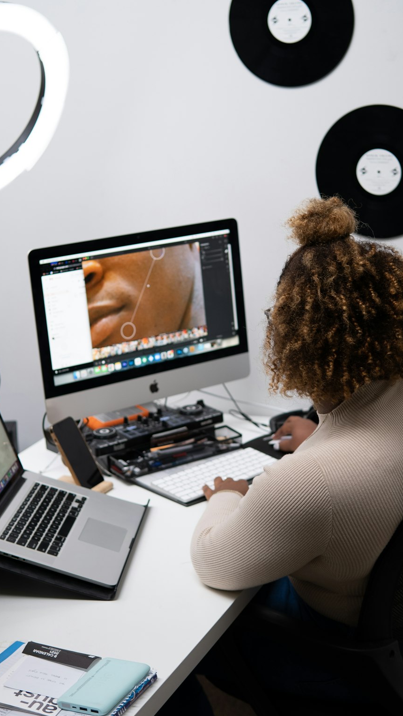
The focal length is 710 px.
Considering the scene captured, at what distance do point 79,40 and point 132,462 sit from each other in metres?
1.22

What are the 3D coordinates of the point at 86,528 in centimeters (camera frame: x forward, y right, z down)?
(129, -21, 31)

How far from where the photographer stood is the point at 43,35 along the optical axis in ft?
6.59

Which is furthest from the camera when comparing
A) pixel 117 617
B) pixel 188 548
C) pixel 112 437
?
pixel 112 437

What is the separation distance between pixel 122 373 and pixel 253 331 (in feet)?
1.56

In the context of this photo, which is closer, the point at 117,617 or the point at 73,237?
the point at 117,617

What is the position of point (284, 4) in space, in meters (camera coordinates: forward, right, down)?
(1.86, 0.22, -0.93)

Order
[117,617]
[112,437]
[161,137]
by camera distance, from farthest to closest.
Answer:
[161,137] → [112,437] → [117,617]

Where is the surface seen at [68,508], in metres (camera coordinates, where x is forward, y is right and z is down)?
(1.33, -0.25, 0.28)

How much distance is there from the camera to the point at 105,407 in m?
1.71

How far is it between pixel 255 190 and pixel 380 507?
1263 millimetres

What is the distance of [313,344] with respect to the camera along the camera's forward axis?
3.30 feet

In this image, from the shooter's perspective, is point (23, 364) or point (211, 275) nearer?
point (211, 275)

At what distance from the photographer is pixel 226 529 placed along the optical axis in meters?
1.09

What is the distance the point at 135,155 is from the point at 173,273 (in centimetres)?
50

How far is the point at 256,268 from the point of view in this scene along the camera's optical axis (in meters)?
2.07

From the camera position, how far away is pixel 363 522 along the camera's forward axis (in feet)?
3.14

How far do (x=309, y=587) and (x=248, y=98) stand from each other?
1367mm

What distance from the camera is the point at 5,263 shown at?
7.28 feet

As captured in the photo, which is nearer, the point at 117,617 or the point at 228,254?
the point at 117,617

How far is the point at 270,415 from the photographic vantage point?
6.88 ft

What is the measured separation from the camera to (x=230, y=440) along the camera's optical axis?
1795mm

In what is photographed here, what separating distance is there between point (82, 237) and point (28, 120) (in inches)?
14.6
